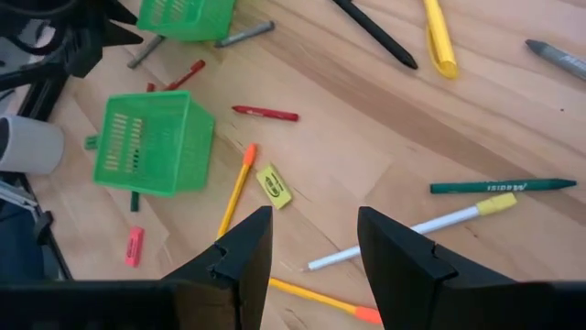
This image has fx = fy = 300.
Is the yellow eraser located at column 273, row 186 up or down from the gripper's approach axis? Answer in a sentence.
For pointing at the yellow eraser located at column 273, row 186, the required vertical shift in the end effector's frame is down.
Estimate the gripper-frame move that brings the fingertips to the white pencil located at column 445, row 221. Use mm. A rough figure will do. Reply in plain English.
110 mm to the right, 64 mm down and 104 mm forward in the gripper frame.
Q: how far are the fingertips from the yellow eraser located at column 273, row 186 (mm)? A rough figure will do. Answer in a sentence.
That's about 198 mm.
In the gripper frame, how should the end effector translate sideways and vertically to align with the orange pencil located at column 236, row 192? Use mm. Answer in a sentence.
To line the gripper up with the orange pencil located at column 236, row 192 in its own frame, it should move 69 mm to the left and 84 mm down.
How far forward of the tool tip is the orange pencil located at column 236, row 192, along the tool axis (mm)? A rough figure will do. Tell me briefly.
Around 199 mm to go.
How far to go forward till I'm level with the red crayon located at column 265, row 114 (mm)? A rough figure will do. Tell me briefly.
Something like 228 mm.
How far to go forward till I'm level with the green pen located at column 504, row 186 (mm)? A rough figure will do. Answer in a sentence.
That'd be 101 mm.
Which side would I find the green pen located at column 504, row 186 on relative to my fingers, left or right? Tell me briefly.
Right, that's it.
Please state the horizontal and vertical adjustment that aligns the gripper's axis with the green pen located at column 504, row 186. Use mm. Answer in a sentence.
The alignment correction needed for the green pen located at column 504, row 186 in the tool frame is 145 mm to the right and 33 mm down.
